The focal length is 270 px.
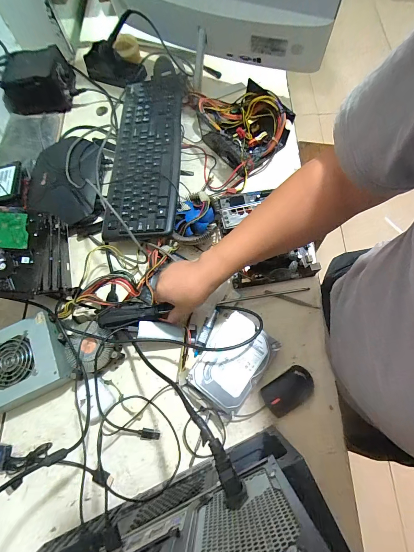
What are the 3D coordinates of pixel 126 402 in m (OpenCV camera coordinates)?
(-0.143, 0.224, 0.479)

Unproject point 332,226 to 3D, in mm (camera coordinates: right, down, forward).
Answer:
(170, -67, 366)

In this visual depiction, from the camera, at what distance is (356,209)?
348 mm

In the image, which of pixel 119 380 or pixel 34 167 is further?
pixel 34 167

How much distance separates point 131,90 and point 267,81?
0.34 m

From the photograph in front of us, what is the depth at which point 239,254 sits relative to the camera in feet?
1.24

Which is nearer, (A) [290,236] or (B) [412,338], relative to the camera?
(B) [412,338]

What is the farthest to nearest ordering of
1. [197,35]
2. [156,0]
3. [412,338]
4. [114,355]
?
1. [197,35]
2. [156,0]
3. [114,355]
4. [412,338]

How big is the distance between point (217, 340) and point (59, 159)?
51.2 cm

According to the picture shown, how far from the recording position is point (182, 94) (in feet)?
2.22

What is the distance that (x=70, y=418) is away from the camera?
0.48 m

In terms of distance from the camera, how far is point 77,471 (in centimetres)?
44.8

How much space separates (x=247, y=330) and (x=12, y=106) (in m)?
0.73

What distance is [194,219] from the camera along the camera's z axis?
53.2 cm

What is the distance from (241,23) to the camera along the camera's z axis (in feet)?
1.79

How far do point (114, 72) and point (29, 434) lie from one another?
798 millimetres

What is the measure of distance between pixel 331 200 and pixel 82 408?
494 mm

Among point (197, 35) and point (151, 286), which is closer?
point (151, 286)

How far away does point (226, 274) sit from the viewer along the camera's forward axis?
0.39 metres

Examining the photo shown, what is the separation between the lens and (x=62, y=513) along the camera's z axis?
43.0 cm

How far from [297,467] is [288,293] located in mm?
304

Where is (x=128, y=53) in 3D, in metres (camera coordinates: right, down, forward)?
(-0.192, -0.544, 0.659)

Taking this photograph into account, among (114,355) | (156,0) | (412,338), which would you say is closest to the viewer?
(412,338)
